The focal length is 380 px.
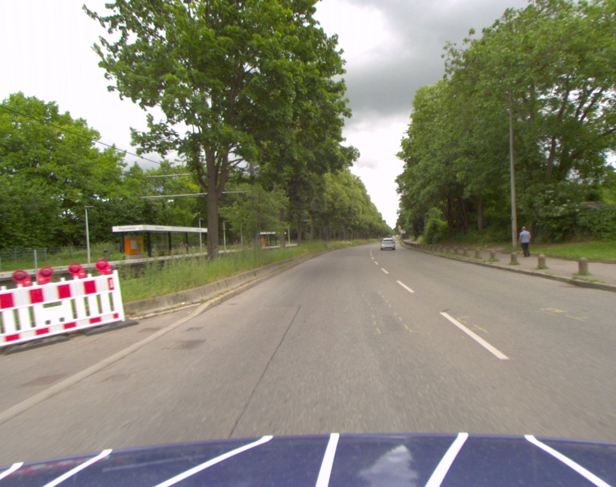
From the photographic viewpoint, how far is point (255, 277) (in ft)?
49.6

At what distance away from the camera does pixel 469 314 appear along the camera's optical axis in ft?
25.7

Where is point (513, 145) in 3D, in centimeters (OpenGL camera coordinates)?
(1354, 637, -2386)

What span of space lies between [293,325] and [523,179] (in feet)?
76.1

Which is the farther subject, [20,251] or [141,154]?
[20,251]

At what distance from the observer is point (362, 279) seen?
49.8ft

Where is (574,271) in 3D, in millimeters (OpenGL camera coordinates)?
(9982, -1050, -13398)

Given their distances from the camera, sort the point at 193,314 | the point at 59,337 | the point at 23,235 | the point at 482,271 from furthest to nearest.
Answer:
the point at 23,235
the point at 482,271
the point at 193,314
the point at 59,337

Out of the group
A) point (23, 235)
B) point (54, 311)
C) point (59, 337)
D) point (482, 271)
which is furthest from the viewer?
point (23, 235)

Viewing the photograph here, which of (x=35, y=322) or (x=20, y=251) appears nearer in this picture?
(x=35, y=322)

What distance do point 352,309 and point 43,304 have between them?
19.5 ft

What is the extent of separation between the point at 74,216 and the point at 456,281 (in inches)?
1489

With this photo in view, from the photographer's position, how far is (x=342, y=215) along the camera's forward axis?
5227cm

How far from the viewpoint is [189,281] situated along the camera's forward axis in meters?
10.2

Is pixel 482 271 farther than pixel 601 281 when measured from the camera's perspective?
Yes

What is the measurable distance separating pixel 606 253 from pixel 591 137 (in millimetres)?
7695

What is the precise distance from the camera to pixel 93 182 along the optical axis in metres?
39.7

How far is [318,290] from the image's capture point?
482 inches

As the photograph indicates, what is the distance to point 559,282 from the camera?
1150cm

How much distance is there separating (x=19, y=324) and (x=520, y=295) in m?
11.5

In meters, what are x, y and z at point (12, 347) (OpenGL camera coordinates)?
(-4.86, -1.73, -6.69)

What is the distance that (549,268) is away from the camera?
14.8 m

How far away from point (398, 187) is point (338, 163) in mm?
30067
